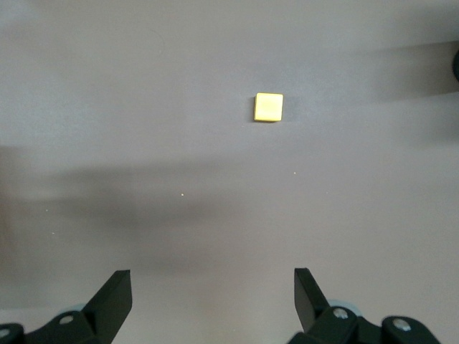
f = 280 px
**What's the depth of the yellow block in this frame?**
The yellow block sits about 530 millimetres away.

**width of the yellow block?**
About 49 millimetres across.

